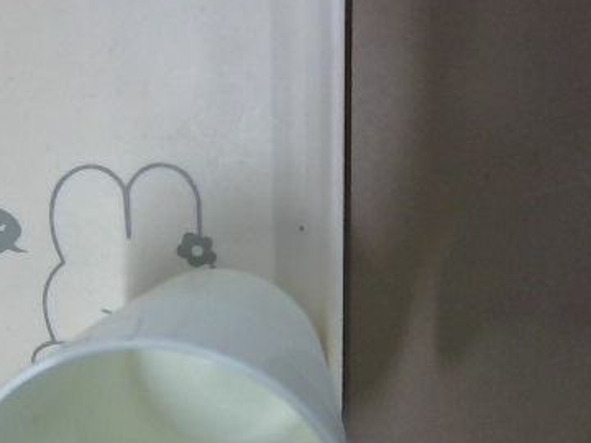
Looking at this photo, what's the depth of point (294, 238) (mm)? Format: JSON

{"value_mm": 208}

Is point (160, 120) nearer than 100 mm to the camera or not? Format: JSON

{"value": false}

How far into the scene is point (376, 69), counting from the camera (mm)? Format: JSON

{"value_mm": 198}

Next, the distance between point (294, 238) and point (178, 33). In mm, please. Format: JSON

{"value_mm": 62}

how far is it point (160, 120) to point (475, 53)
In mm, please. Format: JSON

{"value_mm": 84}

